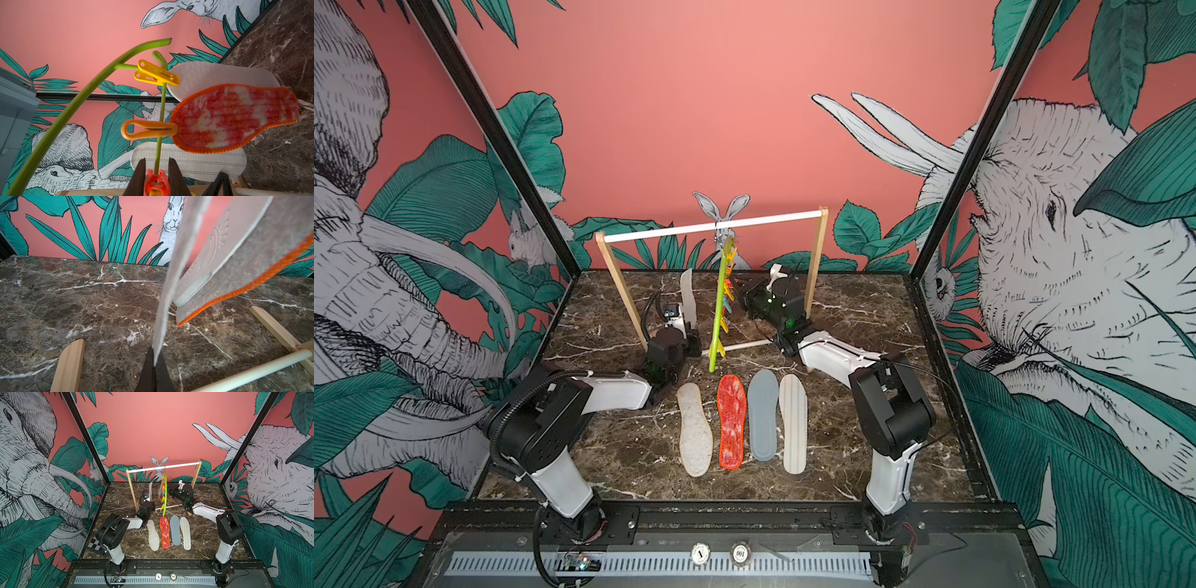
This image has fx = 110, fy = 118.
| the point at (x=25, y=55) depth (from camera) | 44 centimetres. |
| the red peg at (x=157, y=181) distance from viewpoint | 9 centimetres. |
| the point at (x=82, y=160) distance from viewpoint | 59 centimetres. |
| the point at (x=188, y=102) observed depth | 13 centimetres. |
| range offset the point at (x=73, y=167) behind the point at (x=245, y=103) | 44 centimetres. |
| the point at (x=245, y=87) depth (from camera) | 15 centimetres. |
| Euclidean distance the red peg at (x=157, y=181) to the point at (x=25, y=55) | 67 centimetres. |
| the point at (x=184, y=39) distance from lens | 36 centimetres. |
